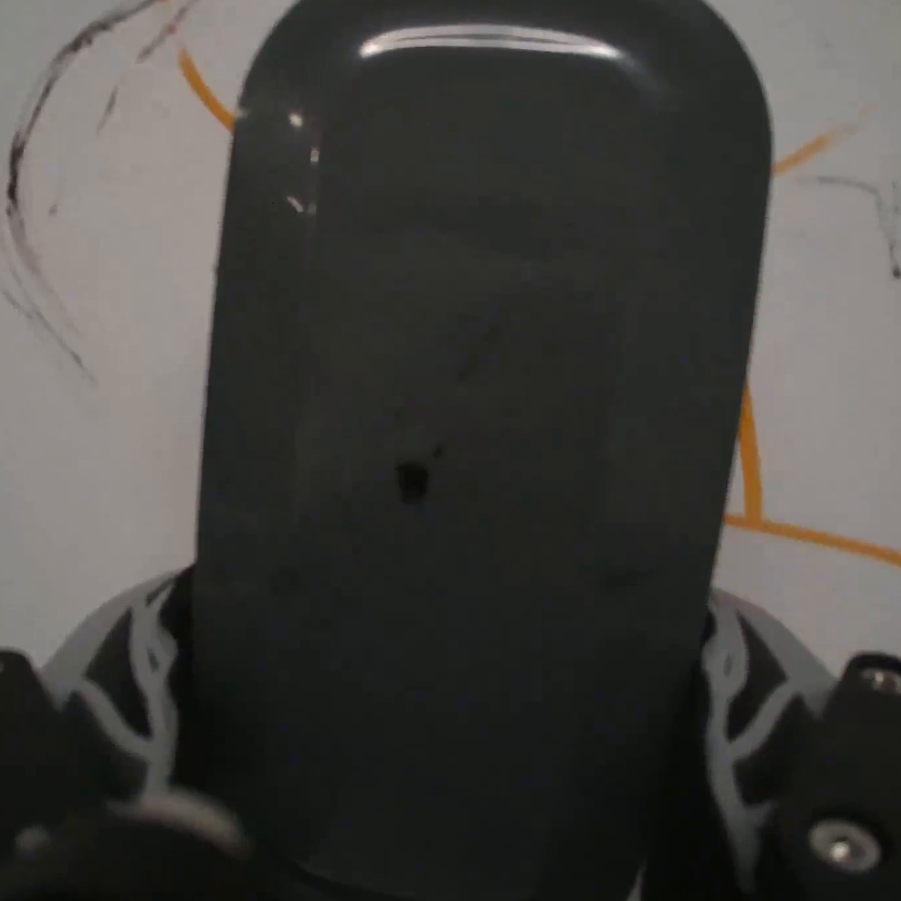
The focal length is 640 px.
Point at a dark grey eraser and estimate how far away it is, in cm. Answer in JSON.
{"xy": [481, 426], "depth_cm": 8.3}
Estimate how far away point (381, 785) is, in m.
0.087
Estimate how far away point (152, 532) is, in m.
0.104
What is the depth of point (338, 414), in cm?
8.5
